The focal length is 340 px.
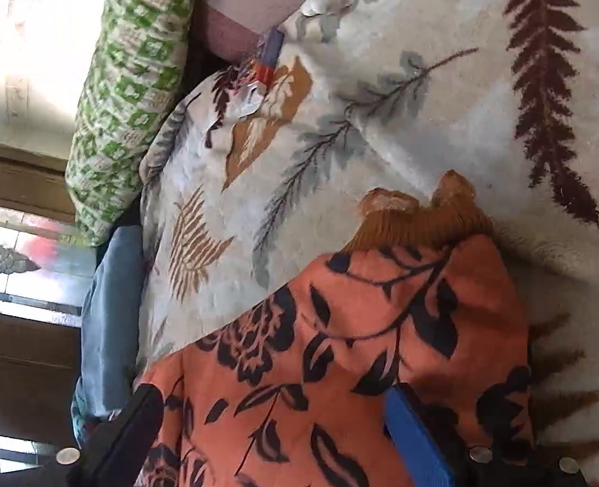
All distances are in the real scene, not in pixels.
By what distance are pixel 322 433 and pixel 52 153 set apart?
1.34 m

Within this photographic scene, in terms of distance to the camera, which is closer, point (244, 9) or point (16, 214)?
point (244, 9)

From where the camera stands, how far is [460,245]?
10.0cm

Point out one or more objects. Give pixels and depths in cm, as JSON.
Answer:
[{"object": "garment", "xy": [319, 400], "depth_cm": 11.5}, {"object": "blanket", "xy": [455, 89], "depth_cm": 15.8}, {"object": "orange ribbed cuff", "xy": [423, 220], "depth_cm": 11.3}, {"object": "small packet", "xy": [265, 61], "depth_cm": 34.7}]

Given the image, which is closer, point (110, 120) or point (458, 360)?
point (458, 360)

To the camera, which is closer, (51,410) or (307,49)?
(307,49)

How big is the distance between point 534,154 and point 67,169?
0.70 meters

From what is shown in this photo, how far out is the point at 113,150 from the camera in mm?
478

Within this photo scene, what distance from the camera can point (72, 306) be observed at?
95.1 centimetres

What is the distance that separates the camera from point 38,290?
34.35 inches

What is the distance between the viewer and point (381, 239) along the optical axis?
4.58 inches

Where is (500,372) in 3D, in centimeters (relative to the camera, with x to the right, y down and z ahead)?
(5.9, 3.4, 7.9)

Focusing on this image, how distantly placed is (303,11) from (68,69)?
84.0cm

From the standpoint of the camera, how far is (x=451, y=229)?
0.348 ft

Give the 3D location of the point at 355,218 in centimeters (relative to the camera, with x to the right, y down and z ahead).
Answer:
(3.2, -1.5, 19.2)

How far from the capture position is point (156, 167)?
1.785 ft

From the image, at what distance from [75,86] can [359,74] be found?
1001mm

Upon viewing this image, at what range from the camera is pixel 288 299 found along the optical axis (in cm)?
14.8
